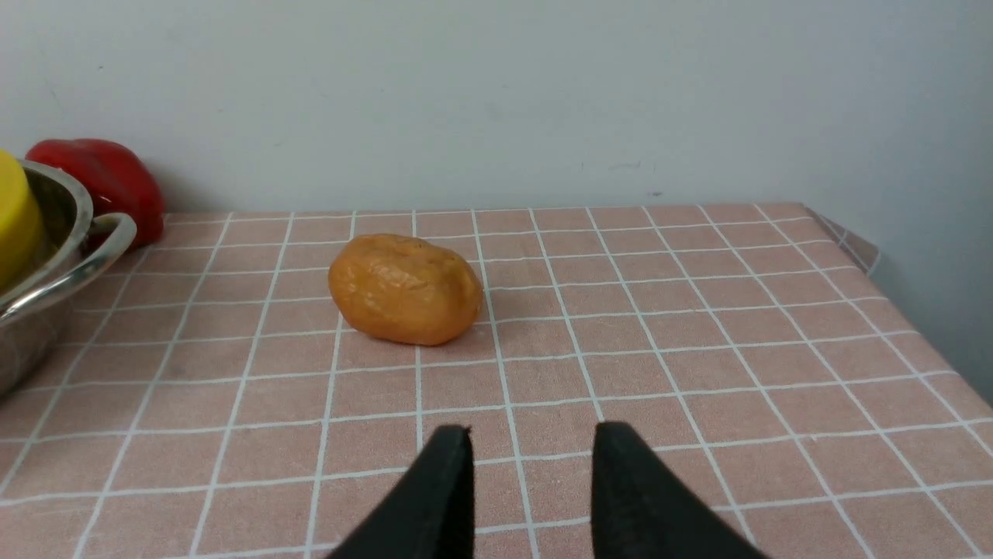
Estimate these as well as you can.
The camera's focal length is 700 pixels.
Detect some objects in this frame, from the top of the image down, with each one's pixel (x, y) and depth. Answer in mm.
red bell pepper: [115, 179]; 492 mm
yellow round object: [21, 222]; 374 mm
metal pot: [34, 312]; 357 mm

